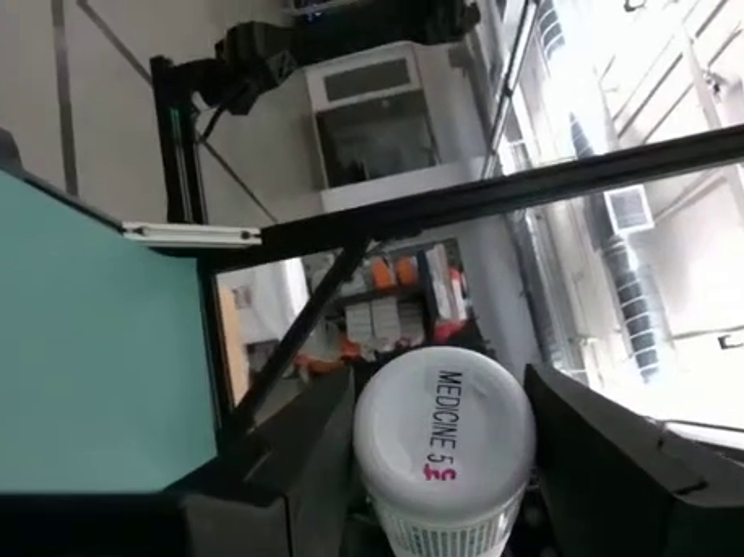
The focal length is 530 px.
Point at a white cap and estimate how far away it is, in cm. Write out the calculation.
Position in the image: (442, 414)
Edges: (359, 465), (532, 465)
Apparent size = 532 − 359 = 173 px
Actual size ≈ 3.0 cm
Depth = focal length × actual size / apparent size = 530 × 3.0 / 173 = 9.2 cm
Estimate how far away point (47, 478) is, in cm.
34.9
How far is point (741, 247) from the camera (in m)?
2.994
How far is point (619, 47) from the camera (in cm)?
361.5
